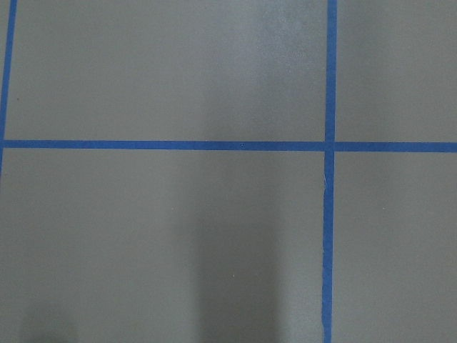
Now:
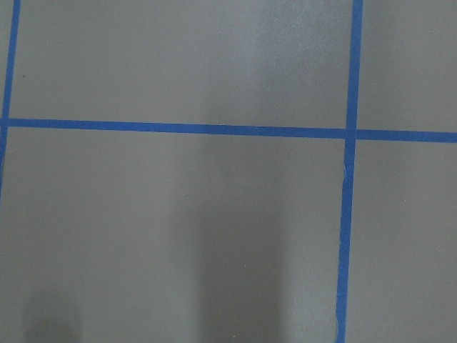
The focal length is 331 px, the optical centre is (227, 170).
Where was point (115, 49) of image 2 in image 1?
[105, 72]
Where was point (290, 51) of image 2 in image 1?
[271, 70]
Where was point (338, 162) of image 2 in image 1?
[318, 173]
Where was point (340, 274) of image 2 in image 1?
[324, 280]
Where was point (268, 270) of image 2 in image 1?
[256, 279]
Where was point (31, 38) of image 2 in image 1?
[25, 63]
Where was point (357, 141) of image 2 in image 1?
[335, 153]
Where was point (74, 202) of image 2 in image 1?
[68, 219]
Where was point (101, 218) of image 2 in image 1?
[95, 233]
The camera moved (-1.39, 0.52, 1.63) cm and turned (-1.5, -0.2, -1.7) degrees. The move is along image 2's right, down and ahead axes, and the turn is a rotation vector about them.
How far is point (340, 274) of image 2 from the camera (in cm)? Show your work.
In image 1: (324, 280)
Lens distortion: small
Without the rotation = (324, 280) rotated by (1.5, 0.2, 1.7) degrees = (321, 273)
Shift in x = 321 - 340 = -19 px
Pixels from centre = 321 - 227 = 94 px
Depth = (focal length * move right - pixels from centre * move ahead) / shift = (331 * (-1.39) - 94 * 1.63) / (-19) = (-460.09 - 153.22) / (-19) = -613.31 / (-19) = 32.3 cm
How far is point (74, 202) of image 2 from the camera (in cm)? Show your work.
In image 1: (68, 219)
Lens distortion: small
Without the rotation = (68, 219) rotated by (1.5, 0.2, 1.7) degrees = (69, 205)
Shift in x = 69 - 74 = -5 px, too small to triangulate
Depth: about 38.4 cm
